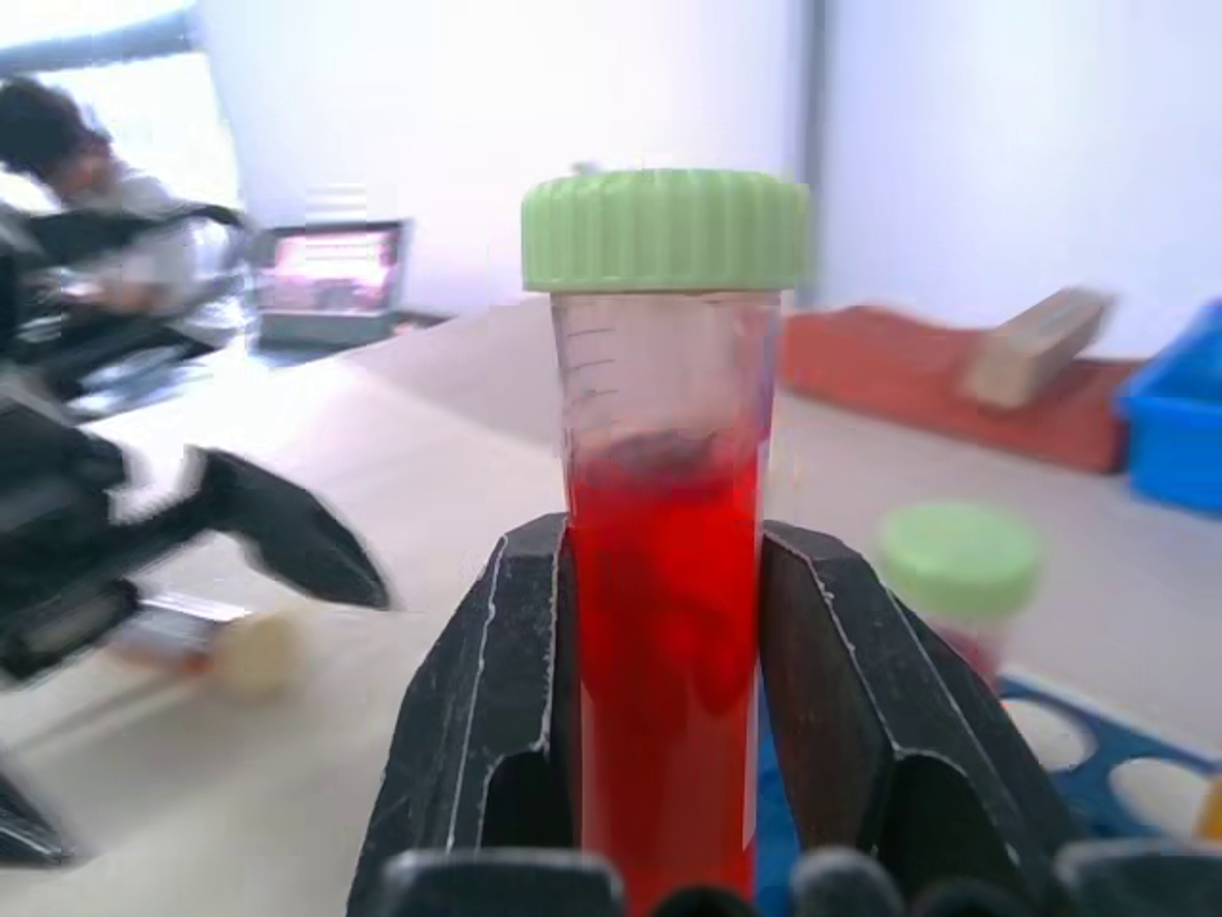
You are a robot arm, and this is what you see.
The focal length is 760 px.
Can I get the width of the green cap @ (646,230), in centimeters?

1.1

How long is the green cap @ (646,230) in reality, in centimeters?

2.9

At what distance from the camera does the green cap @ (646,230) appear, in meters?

0.072

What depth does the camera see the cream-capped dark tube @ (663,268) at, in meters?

0.073

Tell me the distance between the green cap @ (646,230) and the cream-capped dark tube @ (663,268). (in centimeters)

0.4

